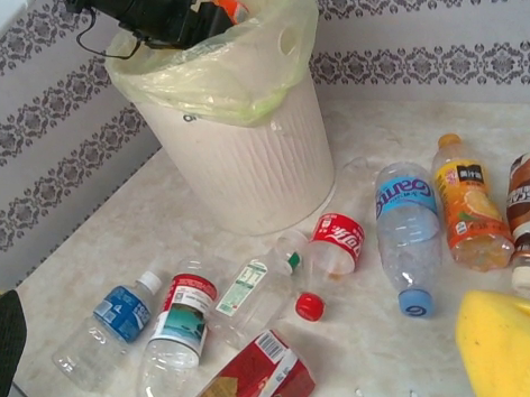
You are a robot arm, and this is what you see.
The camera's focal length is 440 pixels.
Along the approach direction, how far must the gripper still advance to reach the red cap seen at (310, 306)?
a: 182 millimetres
b: 290 millimetres
c: 114 millimetres
d: 72 millimetres
Answer: b
Relative to where the hand is now, is the orange-labelled bottle seen at (477, 231) left or right?
a: left
b: right
Answer: b
How far ahead, along the approach direction, is the orange-labelled bottle seen at (477, 231) from the gripper fingers?
a: 620 millimetres
b: 303 millimetres
Answer: b
Is the red cap seen at (310, 306) leftwards compared to the claw?
a: No
b: Yes
Answer: a
